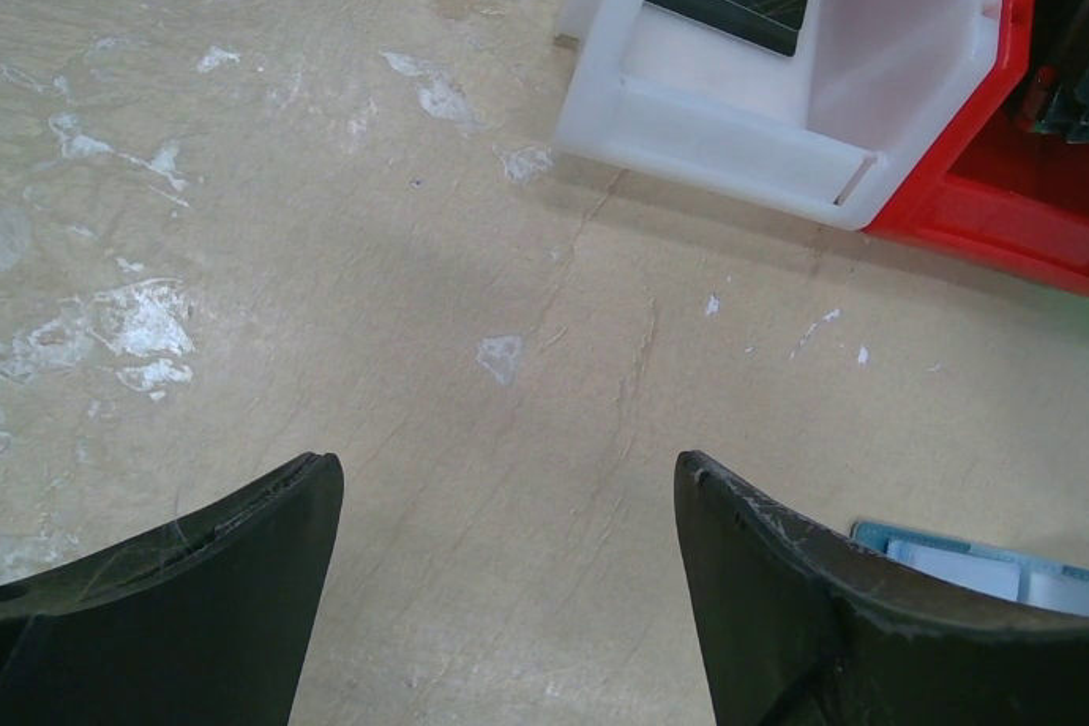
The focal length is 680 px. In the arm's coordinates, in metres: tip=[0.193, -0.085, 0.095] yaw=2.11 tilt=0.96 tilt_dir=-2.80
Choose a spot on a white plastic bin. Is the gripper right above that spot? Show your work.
White plastic bin: pixel (802, 133)
Where the gripper would land: (448, 452)
Gap right in the picture ≈ 0.104 m
Gap up in the picture ≈ 0.102 m
Picture right, in the arm's axes = (cos(yaw), sin(yaw)) = (cos(2.11), sin(2.11)) = (-0.513, 0.858)
Picture up, in the arm's axes = (-sin(yaw), cos(yaw)) = (-0.858, -0.513)
Move = gap right * picture right + gap up * picture up = 0.104 * (-0.513, 0.858) + 0.102 * (-0.858, -0.513) = (-0.141, 0.037) m
Goal = tip + move = (0.193, -0.085) + (-0.141, 0.037) = (0.052, -0.048) m
Distance to move = sqrt((-0.141)^2 + 0.037^2) = 0.146 m
Lined up (within 0.02 m)? 0.146 >= 0.02, so no
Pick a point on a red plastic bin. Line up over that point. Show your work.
Red plastic bin: pixel (1058, 212)
Where the gripper would land: (448, 452)
Gap right in the picture ≈ 0.208 m
Gap up in the picture ≈ 0.085 m
Picture right, in the arm's axes = (cos(yaw), sin(yaw)) = (cos(2.11), sin(2.11)) = (-0.513, 0.858)
Picture up, in the arm's axes = (-sin(yaw), cos(yaw)) = (-0.858, -0.513)
Move = gap right * picture right + gap up * picture up = 0.208 * (-0.513, 0.858) + 0.085 * (-0.858, -0.513) = (-0.180, 0.135) m
Goal = tip + move = (0.193, -0.085) + (-0.180, 0.135) = (0.013, 0.050) m
Distance to move = sqrt((-0.180)^2 + 0.135^2) = 0.225 m
Already lined up (within 0.02 m)? 0.225 >= 0.02, so no
